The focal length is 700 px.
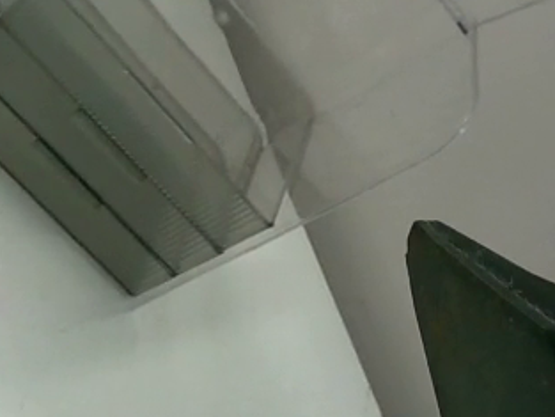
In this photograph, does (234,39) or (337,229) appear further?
(337,229)

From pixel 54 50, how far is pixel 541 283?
0.408 m

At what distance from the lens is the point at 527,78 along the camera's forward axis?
0.763 m

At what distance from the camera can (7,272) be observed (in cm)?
49.5

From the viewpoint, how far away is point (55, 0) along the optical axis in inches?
16.92

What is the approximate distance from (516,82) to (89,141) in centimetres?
49.2

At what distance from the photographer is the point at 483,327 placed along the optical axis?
11.3 centimetres

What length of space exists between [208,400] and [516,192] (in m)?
0.401

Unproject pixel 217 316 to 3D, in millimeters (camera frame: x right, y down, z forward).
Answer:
(-58, 101, 664)

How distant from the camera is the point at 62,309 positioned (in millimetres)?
520

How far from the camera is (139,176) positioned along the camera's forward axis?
502 millimetres

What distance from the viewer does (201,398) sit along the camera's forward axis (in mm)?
600

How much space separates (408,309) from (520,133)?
23.5cm

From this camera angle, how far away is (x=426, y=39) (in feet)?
1.787

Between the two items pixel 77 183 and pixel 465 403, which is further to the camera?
pixel 77 183

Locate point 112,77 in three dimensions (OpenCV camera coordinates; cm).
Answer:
(-11.2, -8.9, 45.7)

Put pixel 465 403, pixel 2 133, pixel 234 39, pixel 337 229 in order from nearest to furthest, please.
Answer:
1. pixel 465 403
2. pixel 2 133
3. pixel 234 39
4. pixel 337 229

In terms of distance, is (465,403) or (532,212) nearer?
(465,403)

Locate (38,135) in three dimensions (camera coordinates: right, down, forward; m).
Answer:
(-0.177, -0.054, 0.498)

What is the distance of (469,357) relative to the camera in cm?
11.9

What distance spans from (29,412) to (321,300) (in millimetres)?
428

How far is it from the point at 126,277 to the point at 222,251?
0.315 feet

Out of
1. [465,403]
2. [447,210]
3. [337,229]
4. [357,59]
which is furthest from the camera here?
[337,229]
